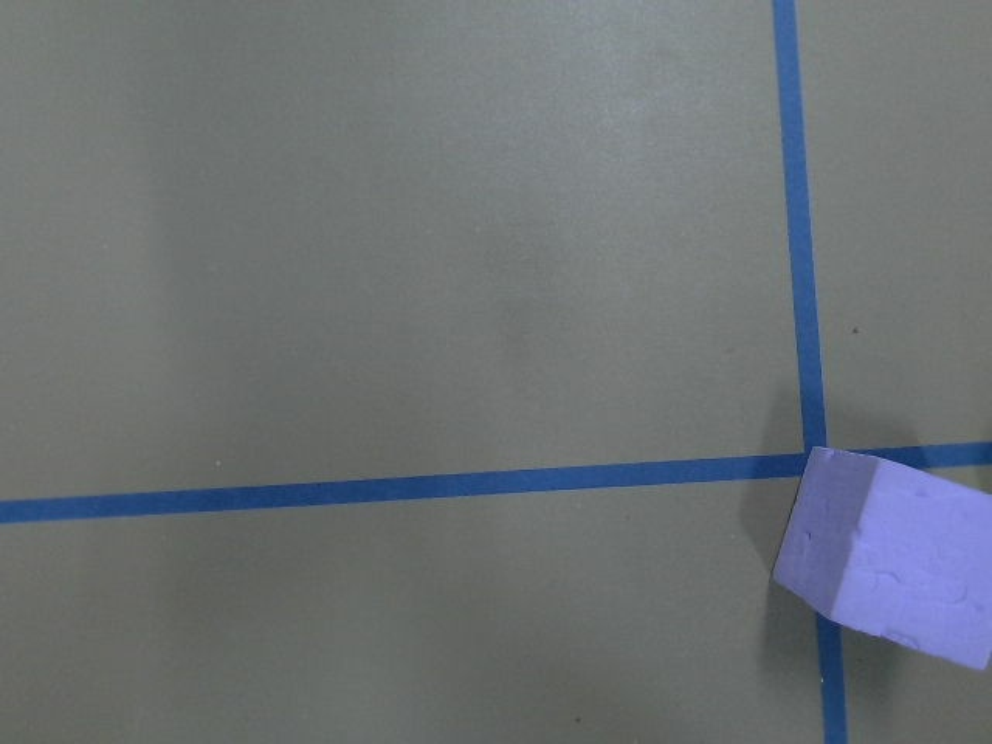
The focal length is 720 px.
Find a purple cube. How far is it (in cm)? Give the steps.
Pixel: (887, 546)
Opposite edges: (873, 635), (927, 473)
Apparent size = √((927 − 873)² + (635 − 473)²) = 171 px
True size ≈ 6.0 cm
Depth = focal length × true size / apparent size = 720 × 6.0 / 171 = 25.3 cm
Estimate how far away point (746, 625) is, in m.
0.31
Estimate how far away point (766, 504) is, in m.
0.31
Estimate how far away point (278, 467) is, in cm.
31.8
